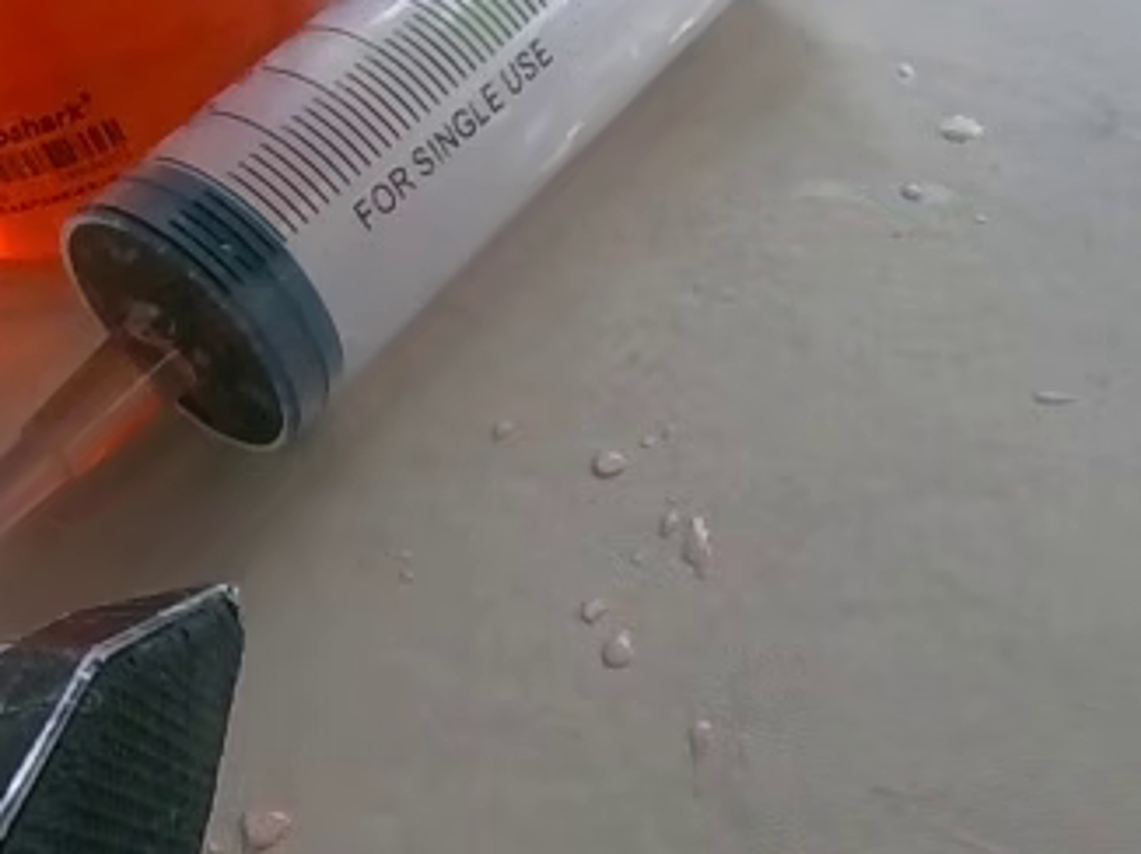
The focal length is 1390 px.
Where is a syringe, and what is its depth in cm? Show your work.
Pixel: (288, 229)
Edges: (301, 29), (481, 243)
Apparent size = √((481 − 301)² + (243 − 29)²) = 280 px
Physical size ≈ 3.9 cm
Distance from the camera = focal length × physical size ÷ apparent size = 1390 × 3.9 ÷ 280 = 19.4 cm
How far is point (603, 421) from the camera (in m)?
0.201
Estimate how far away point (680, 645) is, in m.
0.179
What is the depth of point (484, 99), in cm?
19.8
